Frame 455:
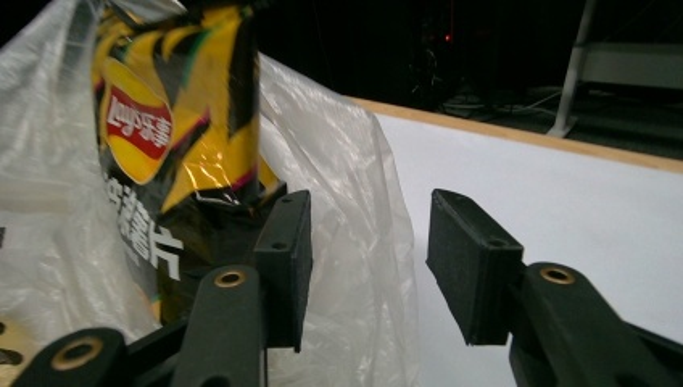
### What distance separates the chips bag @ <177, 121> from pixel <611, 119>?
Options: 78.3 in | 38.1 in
78.3 in

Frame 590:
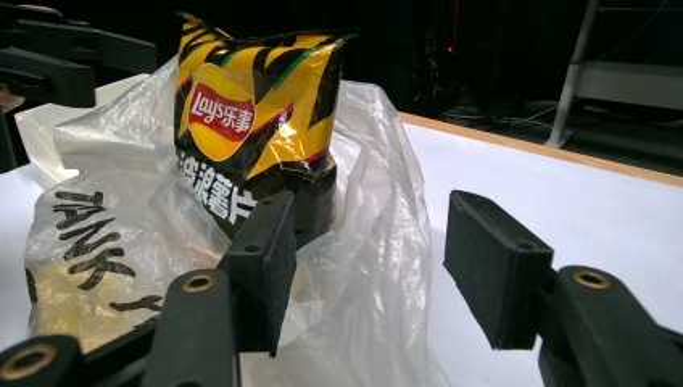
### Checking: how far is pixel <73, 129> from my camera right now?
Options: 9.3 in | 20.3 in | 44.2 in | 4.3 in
9.3 in

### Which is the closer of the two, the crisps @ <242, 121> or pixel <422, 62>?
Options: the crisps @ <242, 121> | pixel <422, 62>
the crisps @ <242, 121>

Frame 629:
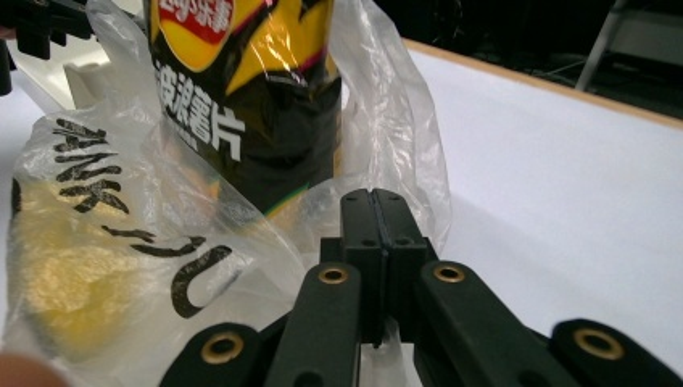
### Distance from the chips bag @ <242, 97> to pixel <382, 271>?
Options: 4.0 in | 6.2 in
4.0 in

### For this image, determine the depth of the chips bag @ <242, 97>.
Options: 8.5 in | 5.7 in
5.7 in

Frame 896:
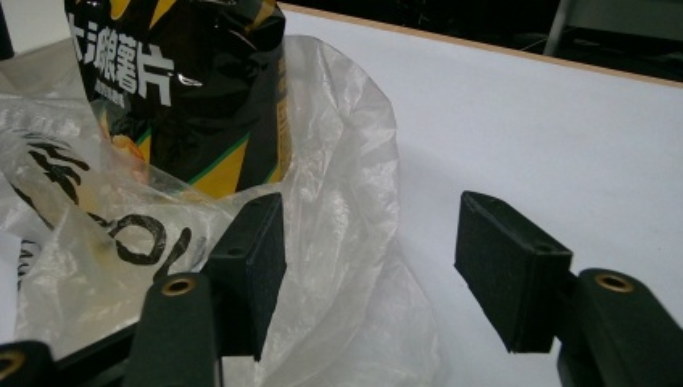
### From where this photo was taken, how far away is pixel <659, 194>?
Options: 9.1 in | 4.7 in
9.1 in

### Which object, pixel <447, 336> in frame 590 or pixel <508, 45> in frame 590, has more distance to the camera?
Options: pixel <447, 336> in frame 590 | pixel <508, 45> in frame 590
pixel <508, 45> in frame 590

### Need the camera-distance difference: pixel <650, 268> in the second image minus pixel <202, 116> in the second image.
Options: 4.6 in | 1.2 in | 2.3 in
2.3 in

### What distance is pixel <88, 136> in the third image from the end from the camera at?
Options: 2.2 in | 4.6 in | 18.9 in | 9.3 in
9.3 in

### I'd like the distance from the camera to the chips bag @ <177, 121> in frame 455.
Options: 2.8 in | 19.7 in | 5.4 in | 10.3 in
5.4 in

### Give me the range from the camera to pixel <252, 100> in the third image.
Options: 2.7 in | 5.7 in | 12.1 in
5.7 in

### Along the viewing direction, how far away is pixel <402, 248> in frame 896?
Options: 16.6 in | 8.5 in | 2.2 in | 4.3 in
8.5 in

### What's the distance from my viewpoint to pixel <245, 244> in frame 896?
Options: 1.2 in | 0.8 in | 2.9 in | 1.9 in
2.9 in

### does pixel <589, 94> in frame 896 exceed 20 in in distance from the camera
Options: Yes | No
No

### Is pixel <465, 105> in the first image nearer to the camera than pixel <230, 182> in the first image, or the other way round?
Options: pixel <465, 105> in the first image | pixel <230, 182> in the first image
pixel <230, 182> in the first image

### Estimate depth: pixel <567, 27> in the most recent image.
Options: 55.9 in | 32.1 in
55.9 in

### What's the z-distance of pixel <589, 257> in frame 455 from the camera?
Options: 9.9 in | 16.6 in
9.9 in

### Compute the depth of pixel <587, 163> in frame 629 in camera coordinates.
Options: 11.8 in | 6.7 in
11.8 in

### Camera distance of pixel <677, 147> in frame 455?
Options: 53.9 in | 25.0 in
53.9 in

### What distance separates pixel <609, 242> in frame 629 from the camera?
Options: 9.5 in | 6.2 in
9.5 in

